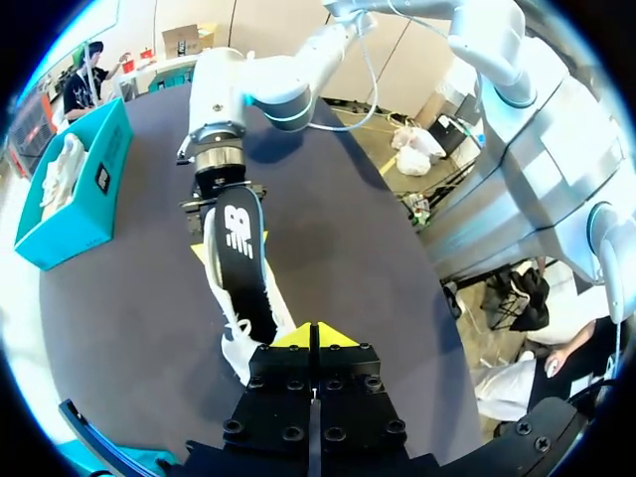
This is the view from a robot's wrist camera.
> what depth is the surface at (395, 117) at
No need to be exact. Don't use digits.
Two hundred thirty-three centimetres
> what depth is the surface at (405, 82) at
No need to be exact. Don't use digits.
One hundred eighty centimetres
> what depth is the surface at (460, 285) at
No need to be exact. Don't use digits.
One hundred one centimetres
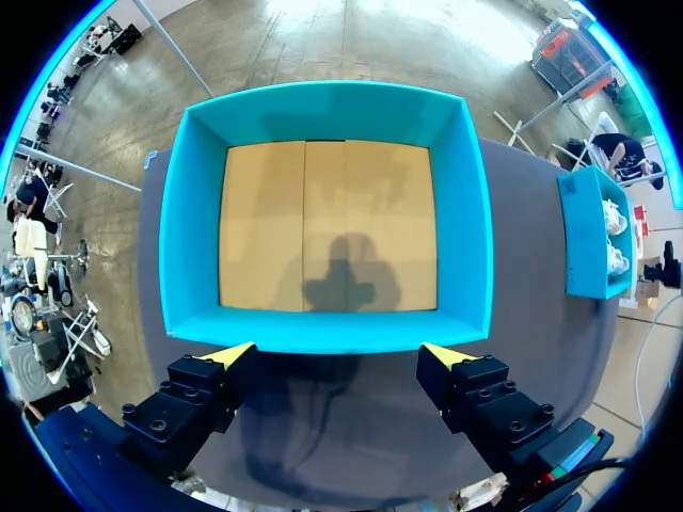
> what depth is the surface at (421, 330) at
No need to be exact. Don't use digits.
Twenty-four centimetres
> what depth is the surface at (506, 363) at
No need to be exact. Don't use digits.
Thirty-four centimetres
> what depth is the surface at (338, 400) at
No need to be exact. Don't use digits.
Thirty-four centimetres
